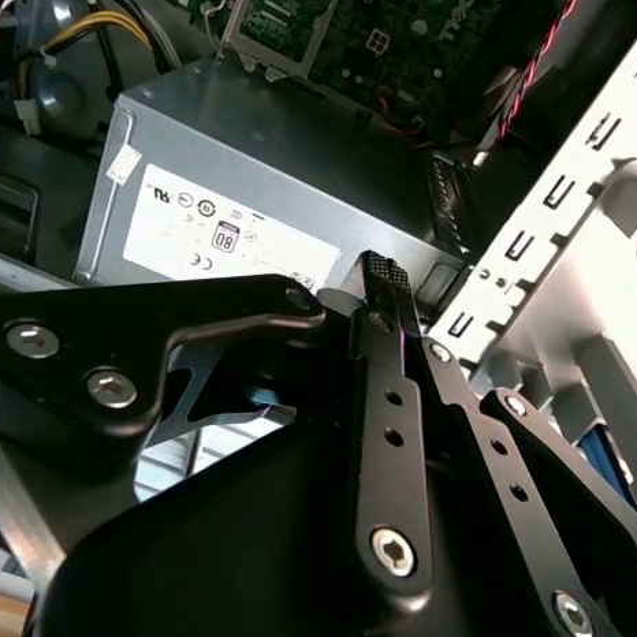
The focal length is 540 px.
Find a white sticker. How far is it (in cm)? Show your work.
Pixel: (127, 156)
Edge pixels: (113, 179), (133, 149)
Span in pixels = √((133 − 113)² + (179 − 149)²) = 36 px
Real span ≈ 1.4 cm
Depth = focal length × real span / span in pixels = 540 × 1.4 / 36 = 21.0 cm
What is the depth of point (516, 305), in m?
0.40
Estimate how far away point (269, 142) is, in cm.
21.3
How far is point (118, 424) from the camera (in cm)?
6.7
